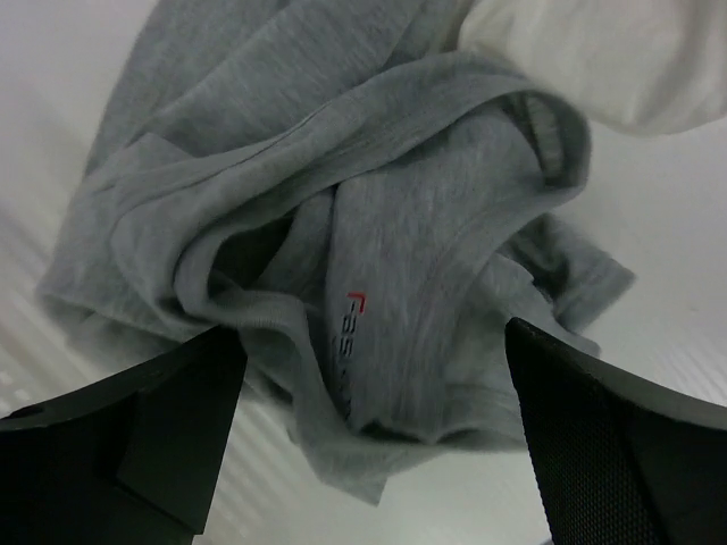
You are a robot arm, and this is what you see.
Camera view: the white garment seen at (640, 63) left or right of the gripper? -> right
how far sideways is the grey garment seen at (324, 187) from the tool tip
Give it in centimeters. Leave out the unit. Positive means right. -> -1.6
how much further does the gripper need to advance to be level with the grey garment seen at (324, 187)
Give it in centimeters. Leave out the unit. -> 3.0
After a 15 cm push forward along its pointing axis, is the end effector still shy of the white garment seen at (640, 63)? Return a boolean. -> false
